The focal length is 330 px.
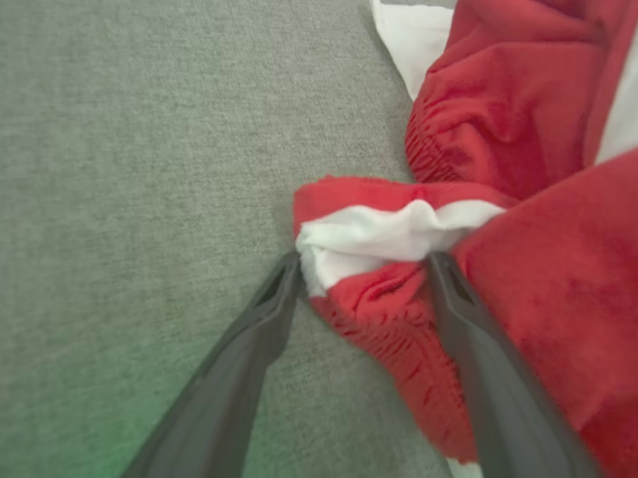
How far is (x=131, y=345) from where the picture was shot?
0.082m

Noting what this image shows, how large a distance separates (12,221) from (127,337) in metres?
0.040

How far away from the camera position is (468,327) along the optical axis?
2.81 inches

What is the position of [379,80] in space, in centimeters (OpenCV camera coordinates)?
(2.7, -6.9, 14.0)

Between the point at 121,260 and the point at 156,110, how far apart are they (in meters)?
0.049

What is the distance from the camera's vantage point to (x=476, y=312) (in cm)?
7.4

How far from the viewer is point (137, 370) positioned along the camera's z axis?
3.18 inches

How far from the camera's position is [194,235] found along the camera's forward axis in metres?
0.095

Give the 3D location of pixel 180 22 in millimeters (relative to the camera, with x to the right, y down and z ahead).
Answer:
(-49, -78, 123)

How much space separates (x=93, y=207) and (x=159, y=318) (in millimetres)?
35

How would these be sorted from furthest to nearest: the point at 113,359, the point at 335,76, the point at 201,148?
the point at 335,76 → the point at 201,148 → the point at 113,359

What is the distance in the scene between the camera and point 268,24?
0.134 meters

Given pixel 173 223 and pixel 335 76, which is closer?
pixel 173 223

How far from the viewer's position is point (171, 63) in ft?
0.374

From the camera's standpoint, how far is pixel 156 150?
101 millimetres

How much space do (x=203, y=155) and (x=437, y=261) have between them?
79 mm

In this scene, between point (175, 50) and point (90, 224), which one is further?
point (175, 50)
